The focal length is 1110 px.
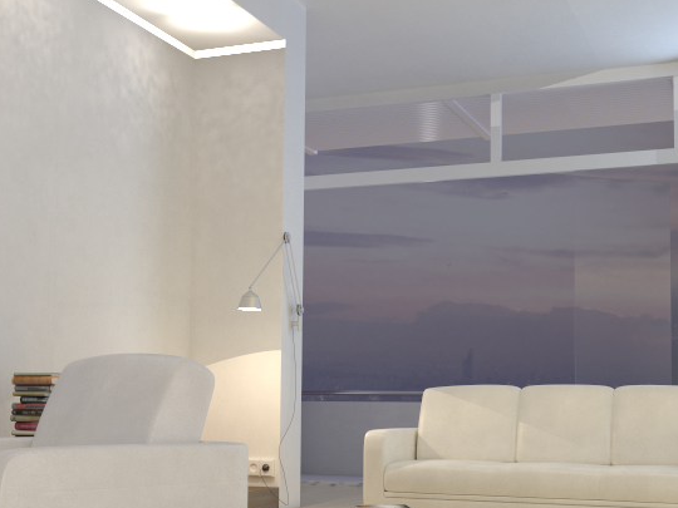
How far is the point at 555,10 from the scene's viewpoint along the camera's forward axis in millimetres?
8202

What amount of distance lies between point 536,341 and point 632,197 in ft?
20.0

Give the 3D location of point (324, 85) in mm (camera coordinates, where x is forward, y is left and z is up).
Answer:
(10100, 130, 1498)

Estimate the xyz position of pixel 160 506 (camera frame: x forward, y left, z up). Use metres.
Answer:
(3.09, 0.50, -0.71)

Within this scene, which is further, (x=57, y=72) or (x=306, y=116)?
(x=306, y=116)

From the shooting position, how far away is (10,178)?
6071 millimetres

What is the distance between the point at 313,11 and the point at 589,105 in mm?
3273

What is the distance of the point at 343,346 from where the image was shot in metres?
14.3

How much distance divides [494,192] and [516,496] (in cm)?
941

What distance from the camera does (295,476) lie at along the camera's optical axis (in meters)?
7.64

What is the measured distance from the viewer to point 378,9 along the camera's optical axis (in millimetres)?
8206

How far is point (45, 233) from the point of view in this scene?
20.8ft

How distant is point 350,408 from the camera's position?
36.8 feet

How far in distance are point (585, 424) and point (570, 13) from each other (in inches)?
125

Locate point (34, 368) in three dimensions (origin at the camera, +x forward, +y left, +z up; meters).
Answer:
(6.16, 1.70, -0.64)

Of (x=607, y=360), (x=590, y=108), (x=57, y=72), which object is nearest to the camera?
(x=57, y=72)

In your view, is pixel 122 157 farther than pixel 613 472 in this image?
Yes

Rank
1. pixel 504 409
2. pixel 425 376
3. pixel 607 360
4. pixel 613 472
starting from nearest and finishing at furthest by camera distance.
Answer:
1. pixel 613 472
2. pixel 504 409
3. pixel 607 360
4. pixel 425 376

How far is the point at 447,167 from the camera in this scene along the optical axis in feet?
32.7

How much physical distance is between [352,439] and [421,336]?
3768 mm

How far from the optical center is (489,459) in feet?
22.5

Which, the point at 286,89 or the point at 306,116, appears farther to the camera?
the point at 306,116

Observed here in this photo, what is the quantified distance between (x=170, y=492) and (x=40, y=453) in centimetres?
44
